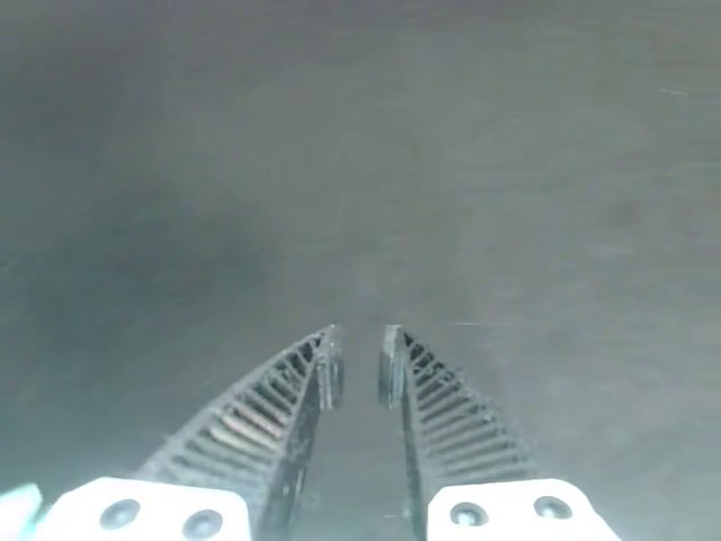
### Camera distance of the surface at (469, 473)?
8.4 centimeters

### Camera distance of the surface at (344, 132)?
22.0 centimeters

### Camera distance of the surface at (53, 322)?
22.8 centimeters

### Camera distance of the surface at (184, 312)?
22.3 centimeters

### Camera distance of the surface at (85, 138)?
23.0 centimeters

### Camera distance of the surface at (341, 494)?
21.7 centimeters

